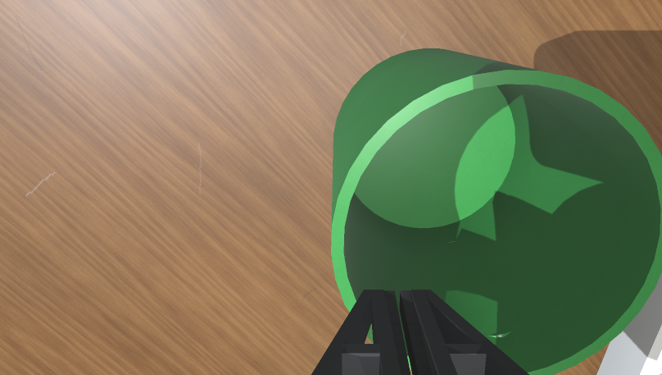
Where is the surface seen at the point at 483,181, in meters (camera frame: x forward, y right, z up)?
(0.228, 0.066, 0.002)

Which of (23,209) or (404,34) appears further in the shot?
(23,209)

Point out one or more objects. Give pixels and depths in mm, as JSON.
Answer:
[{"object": "mug", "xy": [500, 202], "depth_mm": 221}]

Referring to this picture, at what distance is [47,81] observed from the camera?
8.72 inches

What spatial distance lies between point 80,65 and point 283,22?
0.280 feet

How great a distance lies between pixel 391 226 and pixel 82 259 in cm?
14.2

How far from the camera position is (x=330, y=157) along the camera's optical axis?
0.230 metres

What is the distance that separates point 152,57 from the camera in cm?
21.8

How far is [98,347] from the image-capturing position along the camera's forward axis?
25.9 cm

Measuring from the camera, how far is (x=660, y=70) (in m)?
0.218

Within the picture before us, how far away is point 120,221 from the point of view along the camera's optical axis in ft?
0.785

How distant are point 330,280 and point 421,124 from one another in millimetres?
83

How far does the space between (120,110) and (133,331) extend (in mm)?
107

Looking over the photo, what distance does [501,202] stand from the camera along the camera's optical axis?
0.220 metres

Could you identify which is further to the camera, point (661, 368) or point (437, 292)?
point (661, 368)

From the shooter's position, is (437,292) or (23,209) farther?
(23,209)

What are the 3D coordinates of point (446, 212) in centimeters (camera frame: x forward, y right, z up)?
(23.3, 5.1, -1.1)

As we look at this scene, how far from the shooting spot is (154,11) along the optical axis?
0.213m
